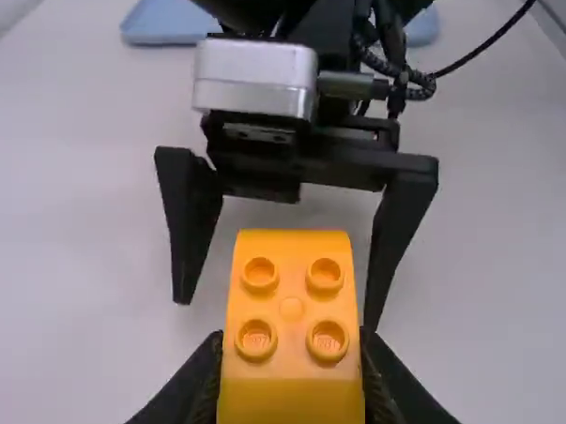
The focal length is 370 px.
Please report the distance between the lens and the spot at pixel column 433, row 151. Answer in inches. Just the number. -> 12.1
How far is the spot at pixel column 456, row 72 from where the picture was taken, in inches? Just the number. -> 15.0
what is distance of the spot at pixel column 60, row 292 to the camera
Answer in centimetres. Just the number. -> 23.8
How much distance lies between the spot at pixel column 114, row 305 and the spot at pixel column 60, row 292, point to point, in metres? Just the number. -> 0.040
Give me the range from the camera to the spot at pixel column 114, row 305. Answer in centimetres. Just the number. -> 23.0
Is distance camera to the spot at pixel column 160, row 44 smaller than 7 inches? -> no
